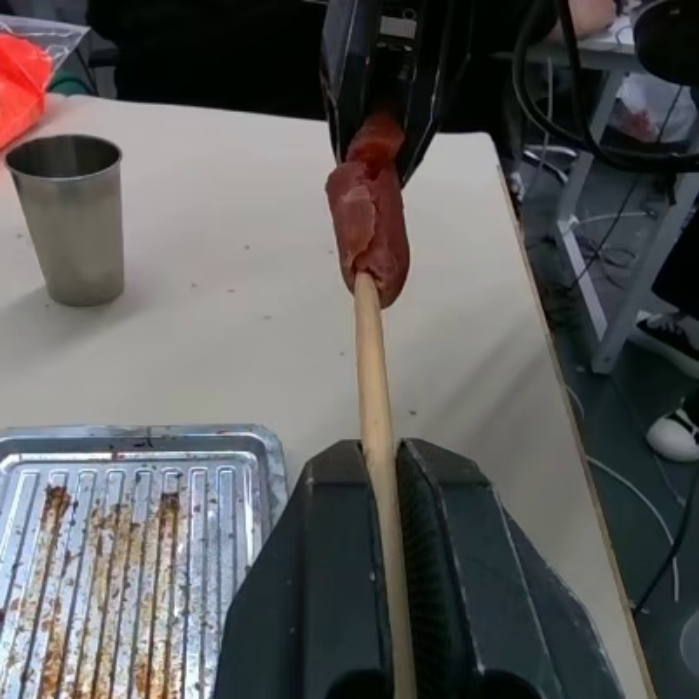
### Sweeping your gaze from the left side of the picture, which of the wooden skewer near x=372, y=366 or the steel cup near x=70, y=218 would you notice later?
the wooden skewer

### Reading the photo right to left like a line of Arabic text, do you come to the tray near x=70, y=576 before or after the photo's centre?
after

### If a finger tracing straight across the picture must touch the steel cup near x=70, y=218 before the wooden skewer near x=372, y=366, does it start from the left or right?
left

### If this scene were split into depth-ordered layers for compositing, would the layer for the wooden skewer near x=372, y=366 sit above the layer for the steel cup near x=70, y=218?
yes

